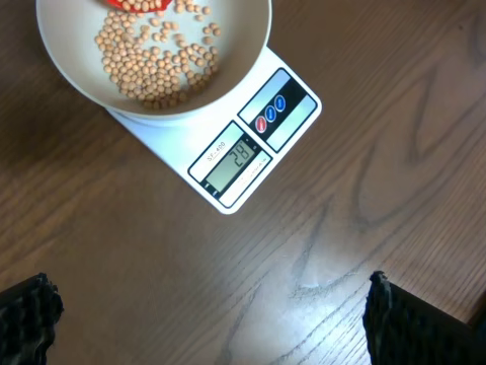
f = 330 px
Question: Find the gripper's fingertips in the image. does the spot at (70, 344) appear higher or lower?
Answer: The spot at (70, 344) is lower in the image.

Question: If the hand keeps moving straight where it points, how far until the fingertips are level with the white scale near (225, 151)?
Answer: The axial distance from the jaws to the white scale near (225, 151) is 23 cm.

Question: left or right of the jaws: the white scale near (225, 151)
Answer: Relative to my fingers, the white scale near (225, 151) is on my right.

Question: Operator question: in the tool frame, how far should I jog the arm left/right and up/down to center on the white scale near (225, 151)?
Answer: In the gripper's own frame, pointing the fingers straight at the white scale near (225, 151) calls for a shift of 1 cm to the right and 4 cm down.

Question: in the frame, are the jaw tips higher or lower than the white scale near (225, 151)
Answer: The jaw tips are lower in the frame.

